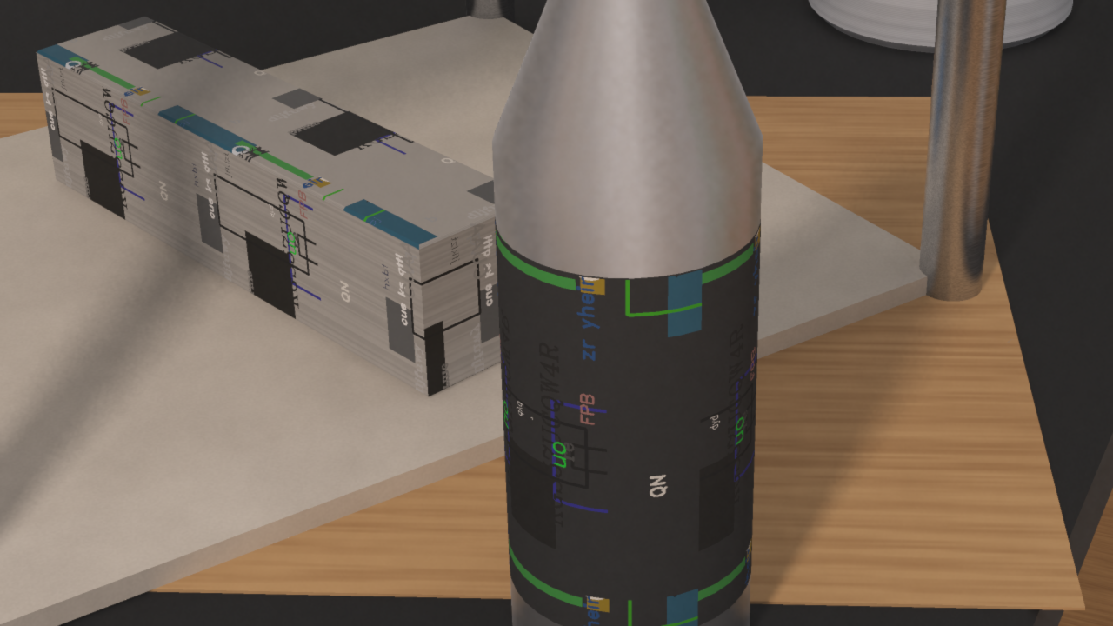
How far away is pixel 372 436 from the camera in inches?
20.78

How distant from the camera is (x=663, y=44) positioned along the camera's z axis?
1.273ft

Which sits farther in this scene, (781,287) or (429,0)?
(429,0)

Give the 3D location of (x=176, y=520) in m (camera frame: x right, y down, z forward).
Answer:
(-0.090, 0.049, 0.498)

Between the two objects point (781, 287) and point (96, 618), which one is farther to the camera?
point (781, 287)

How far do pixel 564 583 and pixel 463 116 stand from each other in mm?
285

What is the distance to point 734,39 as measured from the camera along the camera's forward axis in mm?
765

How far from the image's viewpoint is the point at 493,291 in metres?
0.55

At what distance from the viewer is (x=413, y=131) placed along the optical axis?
0.69m

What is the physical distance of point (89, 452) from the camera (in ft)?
1.72

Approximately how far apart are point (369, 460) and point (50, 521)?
3.04 inches

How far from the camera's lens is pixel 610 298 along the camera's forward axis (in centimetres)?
40.1

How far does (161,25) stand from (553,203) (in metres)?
0.29

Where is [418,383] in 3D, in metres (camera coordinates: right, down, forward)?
(-0.035, 0.018, 0.543)

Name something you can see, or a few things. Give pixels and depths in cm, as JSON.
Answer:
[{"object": "box", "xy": [283, 196], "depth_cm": 56.0}]

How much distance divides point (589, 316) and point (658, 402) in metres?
0.02

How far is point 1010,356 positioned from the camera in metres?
0.57

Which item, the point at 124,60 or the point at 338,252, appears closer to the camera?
the point at 338,252
